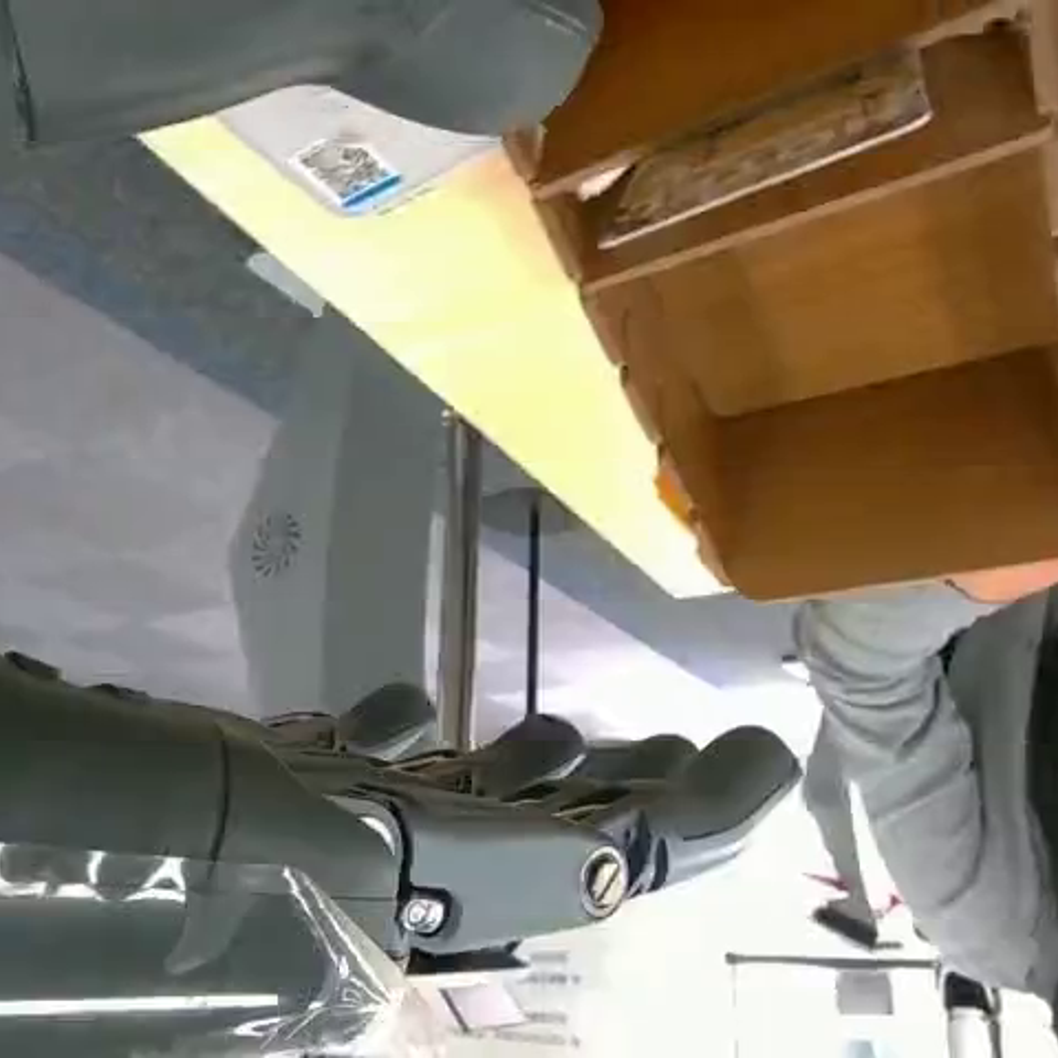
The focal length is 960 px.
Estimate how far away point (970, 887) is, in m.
0.676
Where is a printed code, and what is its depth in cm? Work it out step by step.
Pixel: (340, 164)
Opposite edges: (320, 144), (375, 195)
Apparent size = √((375 − 320)² + (195 − 144)²) = 75 px
Physical size ≈ 2.1 cm
Depth = focal length × physical size ÷ apparent size = 960 × 2.1 ÷ 75 = 26.9 cm
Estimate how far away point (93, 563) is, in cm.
278.5
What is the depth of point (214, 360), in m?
1.776
